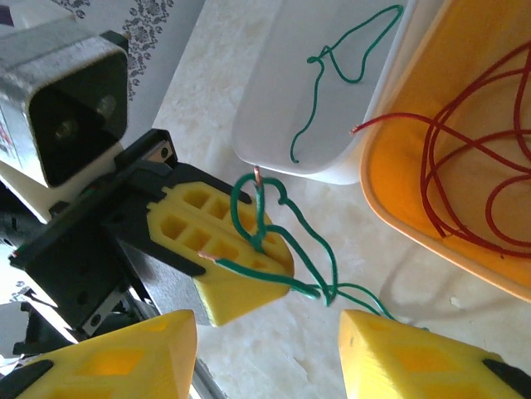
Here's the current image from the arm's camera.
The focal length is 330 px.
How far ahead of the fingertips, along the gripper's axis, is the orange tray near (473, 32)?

0.192 m

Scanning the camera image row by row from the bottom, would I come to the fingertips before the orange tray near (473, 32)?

yes

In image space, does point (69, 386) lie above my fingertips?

no

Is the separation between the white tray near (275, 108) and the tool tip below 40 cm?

yes

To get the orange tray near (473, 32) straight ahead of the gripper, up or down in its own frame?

up

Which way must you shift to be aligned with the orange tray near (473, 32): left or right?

right

